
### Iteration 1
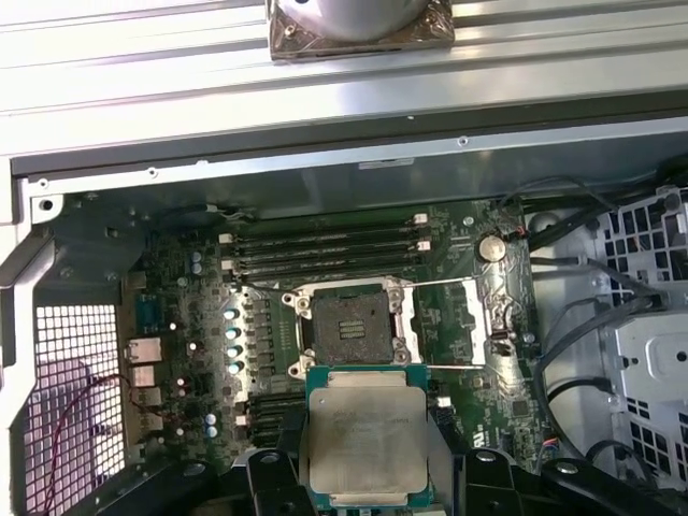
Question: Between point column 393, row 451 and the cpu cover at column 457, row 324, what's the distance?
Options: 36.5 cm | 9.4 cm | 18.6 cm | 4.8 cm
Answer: 18.6 cm

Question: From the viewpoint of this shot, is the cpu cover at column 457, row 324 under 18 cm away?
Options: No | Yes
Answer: No

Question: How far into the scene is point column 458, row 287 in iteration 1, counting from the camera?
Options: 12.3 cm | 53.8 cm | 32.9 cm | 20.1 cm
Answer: 32.9 cm

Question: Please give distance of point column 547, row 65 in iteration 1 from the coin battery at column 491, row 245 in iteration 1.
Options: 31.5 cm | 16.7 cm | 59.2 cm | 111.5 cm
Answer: 16.7 cm


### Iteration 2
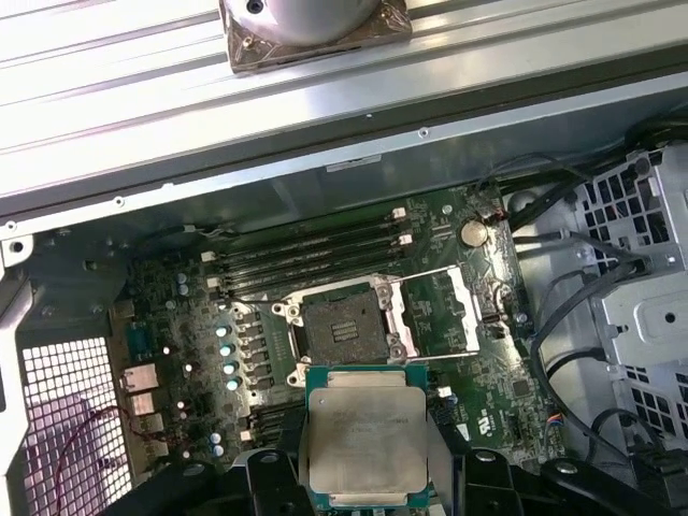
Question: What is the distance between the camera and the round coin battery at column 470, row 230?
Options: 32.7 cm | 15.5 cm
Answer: 32.7 cm


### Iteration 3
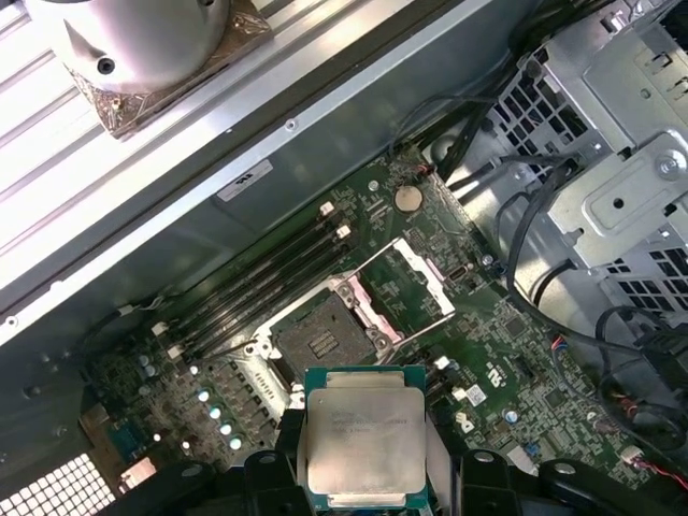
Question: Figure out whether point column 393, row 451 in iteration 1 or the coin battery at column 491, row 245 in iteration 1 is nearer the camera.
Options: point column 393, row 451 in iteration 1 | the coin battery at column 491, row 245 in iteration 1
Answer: point column 393, row 451 in iteration 1

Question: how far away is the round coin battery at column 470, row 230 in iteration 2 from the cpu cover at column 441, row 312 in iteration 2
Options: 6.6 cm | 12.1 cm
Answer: 6.6 cm

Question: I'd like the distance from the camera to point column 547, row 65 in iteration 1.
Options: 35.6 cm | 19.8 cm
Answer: 35.6 cm

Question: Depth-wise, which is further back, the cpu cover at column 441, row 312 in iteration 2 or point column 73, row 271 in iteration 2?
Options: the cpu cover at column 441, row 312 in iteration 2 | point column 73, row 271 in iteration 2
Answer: the cpu cover at column 441, row 312 in iteration 2

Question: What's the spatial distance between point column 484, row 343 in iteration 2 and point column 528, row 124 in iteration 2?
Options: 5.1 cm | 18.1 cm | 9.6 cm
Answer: 18.1 cm

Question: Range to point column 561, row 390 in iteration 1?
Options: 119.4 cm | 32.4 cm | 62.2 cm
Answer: 32.4 cm

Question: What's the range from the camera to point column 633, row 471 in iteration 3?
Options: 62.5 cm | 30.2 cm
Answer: 30.2 cm

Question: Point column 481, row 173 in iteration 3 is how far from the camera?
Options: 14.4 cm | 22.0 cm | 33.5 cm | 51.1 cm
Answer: 33.5 cm

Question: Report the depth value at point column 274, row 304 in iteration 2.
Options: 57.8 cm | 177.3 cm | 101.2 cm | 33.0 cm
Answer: 33.0 cm

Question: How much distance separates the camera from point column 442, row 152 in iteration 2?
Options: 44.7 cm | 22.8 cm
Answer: 22.8 cm

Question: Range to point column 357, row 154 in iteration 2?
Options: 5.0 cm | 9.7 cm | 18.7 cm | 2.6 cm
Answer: 18.7 cm

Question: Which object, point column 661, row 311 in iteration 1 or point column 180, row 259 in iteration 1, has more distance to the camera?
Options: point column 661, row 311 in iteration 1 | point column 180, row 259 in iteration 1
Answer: point column 180, row 259 in iteration 1

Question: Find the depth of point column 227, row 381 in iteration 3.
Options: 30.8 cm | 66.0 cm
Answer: 30.8 cm

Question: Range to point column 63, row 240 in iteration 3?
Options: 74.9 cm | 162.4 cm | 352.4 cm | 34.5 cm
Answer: 34.5 cm

